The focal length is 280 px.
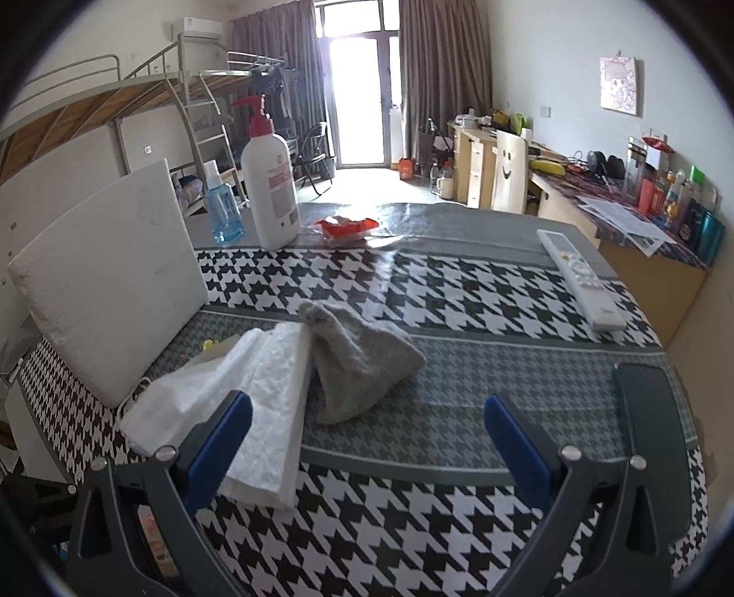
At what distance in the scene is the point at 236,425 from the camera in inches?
3.56

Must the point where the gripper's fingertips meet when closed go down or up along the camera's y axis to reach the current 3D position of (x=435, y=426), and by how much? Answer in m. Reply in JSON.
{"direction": "down", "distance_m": 0.034}

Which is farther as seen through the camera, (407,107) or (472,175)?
(407,107)

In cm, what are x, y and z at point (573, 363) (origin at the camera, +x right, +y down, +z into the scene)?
(16.9, 4.2, 18.4)

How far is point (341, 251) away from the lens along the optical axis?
12.80 inches

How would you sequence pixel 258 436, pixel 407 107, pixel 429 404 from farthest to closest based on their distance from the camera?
pixel 407 107
pixel 429 404
pixel 258 436

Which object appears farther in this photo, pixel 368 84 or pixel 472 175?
pixel 368 84

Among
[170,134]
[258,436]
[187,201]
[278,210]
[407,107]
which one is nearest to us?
[258,436]

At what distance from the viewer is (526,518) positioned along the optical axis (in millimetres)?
108

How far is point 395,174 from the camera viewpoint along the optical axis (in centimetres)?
320.1

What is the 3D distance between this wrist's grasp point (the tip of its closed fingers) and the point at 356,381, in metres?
0.030

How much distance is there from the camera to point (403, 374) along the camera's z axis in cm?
15.9

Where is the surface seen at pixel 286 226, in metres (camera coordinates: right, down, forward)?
(-0.103, -0.110, 0.335)

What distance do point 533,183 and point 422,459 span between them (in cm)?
95.3

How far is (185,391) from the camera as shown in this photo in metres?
0.119

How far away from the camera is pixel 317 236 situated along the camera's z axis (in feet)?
1.190

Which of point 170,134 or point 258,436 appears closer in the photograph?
point 258,436

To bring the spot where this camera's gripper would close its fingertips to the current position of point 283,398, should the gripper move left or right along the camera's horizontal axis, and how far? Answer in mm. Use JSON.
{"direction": "left", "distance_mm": 48}

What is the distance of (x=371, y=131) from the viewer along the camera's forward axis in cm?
319.2

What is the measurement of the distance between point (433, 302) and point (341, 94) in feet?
12.788

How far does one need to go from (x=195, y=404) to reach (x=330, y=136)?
388.9 cm

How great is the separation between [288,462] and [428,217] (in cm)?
36.5

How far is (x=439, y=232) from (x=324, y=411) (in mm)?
280

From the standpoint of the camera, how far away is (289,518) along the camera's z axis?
0.122 metres

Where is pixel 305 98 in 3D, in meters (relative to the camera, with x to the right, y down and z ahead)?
(-0.796, -2.724, 2.752)

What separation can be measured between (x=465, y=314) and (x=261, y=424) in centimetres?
18.3

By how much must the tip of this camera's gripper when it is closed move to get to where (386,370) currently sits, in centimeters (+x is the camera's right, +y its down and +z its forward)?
(0.9, -0.5, 2.6)
